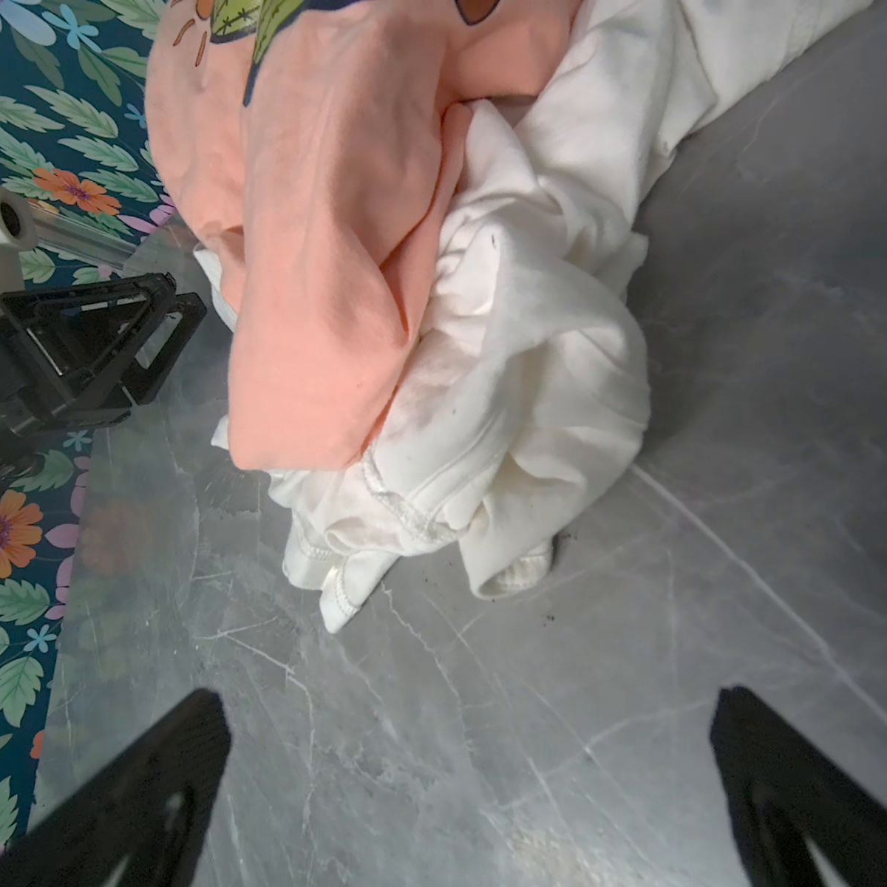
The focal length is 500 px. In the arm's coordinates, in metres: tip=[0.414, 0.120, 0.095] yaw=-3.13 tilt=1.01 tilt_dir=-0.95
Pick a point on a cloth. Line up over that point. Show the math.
Cloth: pixel (308, 118)
Where the gripper would land: (635, 667)
Gap right in the image ≈ -0.036 m
Gap up in the image ≈ 0.142 m
Image right, in the arm's axes = (cos(yaw), sin(yaw)) = (cos(-3.13), sin(-3.13)) = (-1.000, -0.012)
Image up, in the arm's axes = (-sin(yaw), cos(yaw)) = (0.012, -1.000)
Move = gap right * image right + gap up * image up = -0.036 * (-1.000, -0.012) + 0.142 * (0.012, -1.000) = (0.038, -0.142) m
Target = tip + move = (0.414, 0.120) + (0.038, -0.142) = (0.452, -0.022) m
Distance to move = sqrt(0.038^2 + (-0.142)^2) = 0.147 m
Lined up before moving (within 0.02 m)? 0.147 >= 0.02, so no
